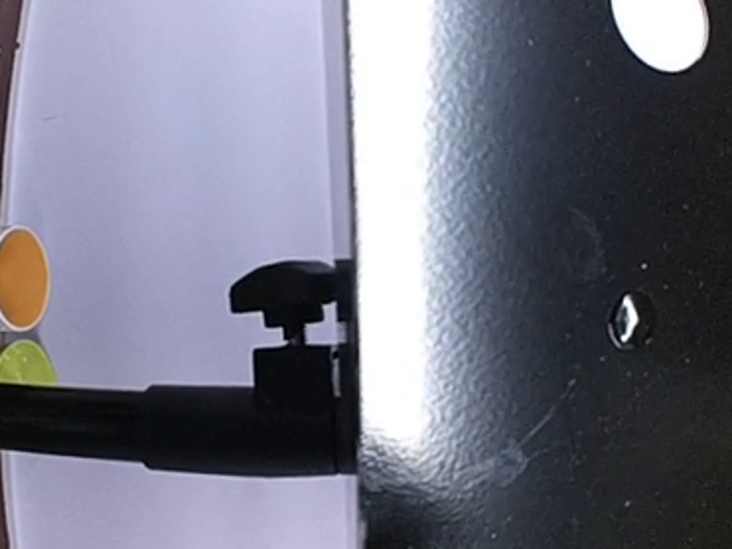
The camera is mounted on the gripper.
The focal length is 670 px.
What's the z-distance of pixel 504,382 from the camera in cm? Pixel 504,382 sits about 10 centimetres away.
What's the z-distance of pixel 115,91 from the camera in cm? Pixel 115,91 sits about 68 centimetres away.
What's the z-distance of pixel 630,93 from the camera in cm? Pixel 630,93 sits about 10 centimetres away.
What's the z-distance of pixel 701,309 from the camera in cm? Pixel 701,309 sits about 11 centimetres away.
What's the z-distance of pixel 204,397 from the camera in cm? Pixel 204,397 sits about 15 centimetres away.
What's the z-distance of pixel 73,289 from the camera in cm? Pixel 73,289 sits about 66 centimetres away.
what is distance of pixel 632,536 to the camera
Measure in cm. Maybe 11 centimetres.
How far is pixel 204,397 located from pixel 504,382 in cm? I get 8 centimetres.
